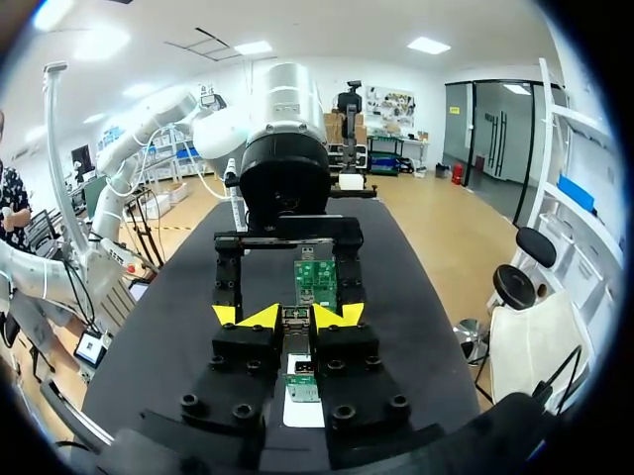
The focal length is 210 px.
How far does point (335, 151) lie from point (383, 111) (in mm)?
1537

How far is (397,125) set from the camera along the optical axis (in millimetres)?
3680

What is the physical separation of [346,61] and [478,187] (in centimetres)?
367.2

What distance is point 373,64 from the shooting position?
308.3cm

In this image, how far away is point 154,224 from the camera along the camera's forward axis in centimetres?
240.9

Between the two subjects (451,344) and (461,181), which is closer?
(451,344)

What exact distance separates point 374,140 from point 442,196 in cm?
170.2

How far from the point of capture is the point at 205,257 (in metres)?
0.522

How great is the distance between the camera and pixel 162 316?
0.342m

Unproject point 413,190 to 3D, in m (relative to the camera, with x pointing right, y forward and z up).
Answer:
(1.790, 3.040, 0.661)

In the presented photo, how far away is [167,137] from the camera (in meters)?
3.826

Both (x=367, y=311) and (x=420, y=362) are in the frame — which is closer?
(x=420, y=362)

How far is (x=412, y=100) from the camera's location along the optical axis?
3375mm

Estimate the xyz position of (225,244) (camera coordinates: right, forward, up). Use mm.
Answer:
(-52, 132, -9)

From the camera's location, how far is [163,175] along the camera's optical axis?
4.053 metres

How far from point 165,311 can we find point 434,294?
57.9cm

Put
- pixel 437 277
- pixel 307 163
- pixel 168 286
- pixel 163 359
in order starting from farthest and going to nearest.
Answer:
pixel 437 277
pixel 168 286
pixel 163 359
pixel 307 163

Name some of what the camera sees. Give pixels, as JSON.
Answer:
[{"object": "module", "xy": [295, 324]}]
